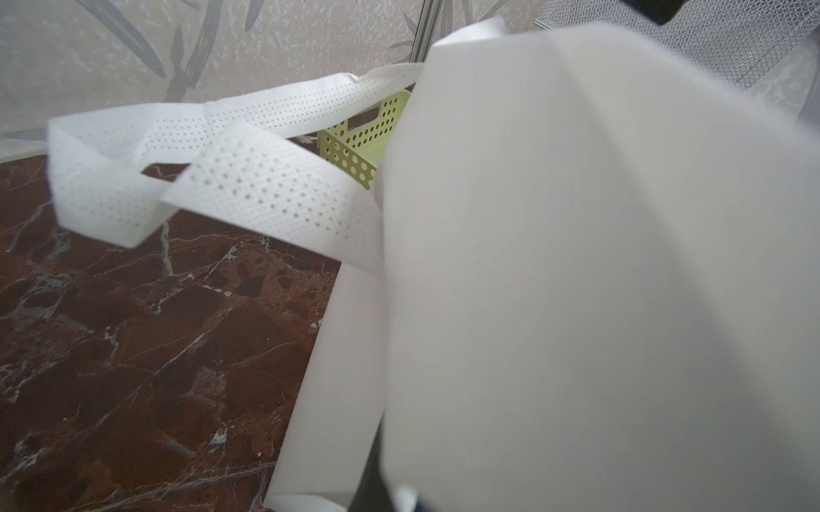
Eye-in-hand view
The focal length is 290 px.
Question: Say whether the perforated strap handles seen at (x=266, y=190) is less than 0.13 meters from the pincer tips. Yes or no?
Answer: yes

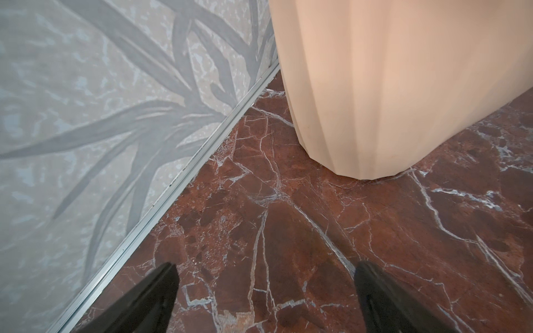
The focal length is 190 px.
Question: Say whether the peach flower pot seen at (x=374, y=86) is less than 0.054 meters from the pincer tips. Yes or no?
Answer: no

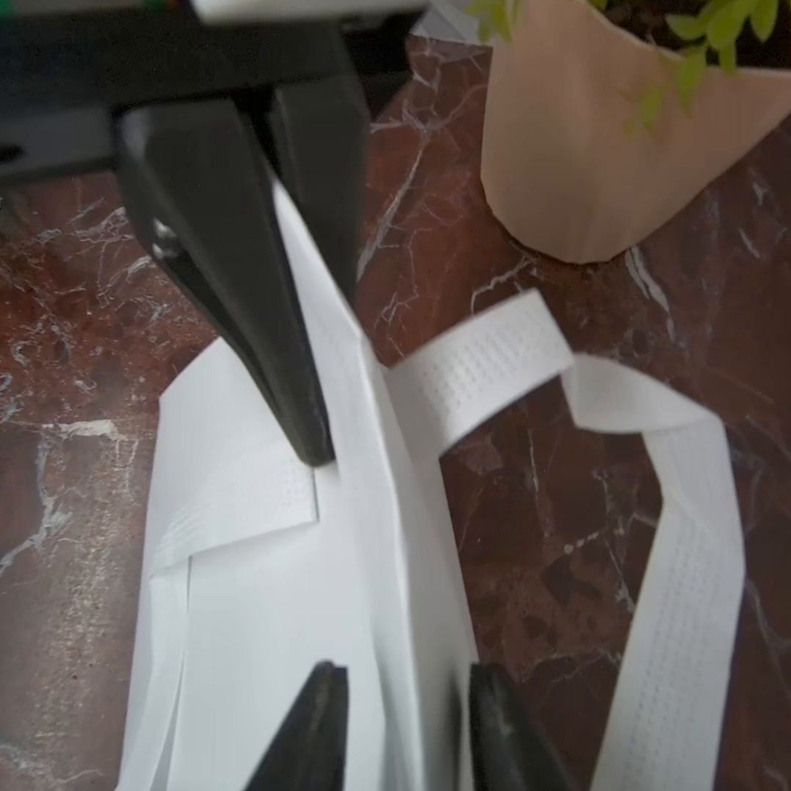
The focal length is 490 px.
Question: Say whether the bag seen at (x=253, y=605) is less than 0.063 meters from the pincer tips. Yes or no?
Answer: no

